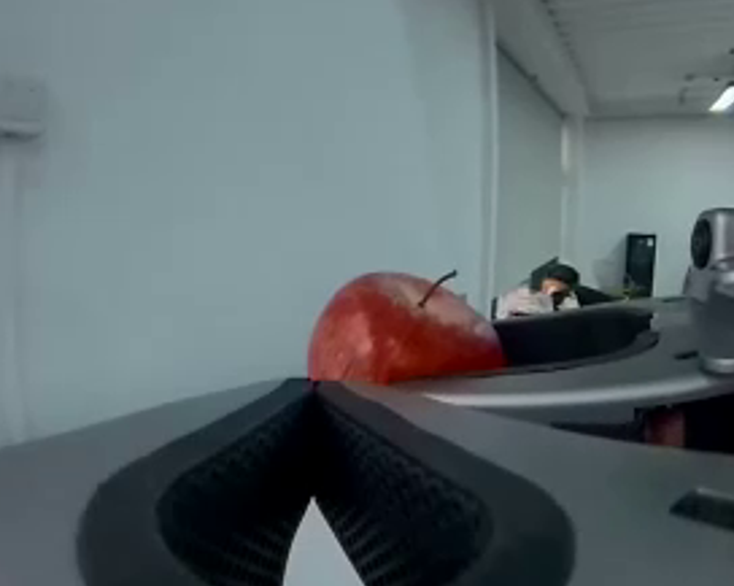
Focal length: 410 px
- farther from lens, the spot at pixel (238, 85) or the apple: The spot at pixel (238, 85)
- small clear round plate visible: Nope
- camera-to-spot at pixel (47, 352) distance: 1.7 ft
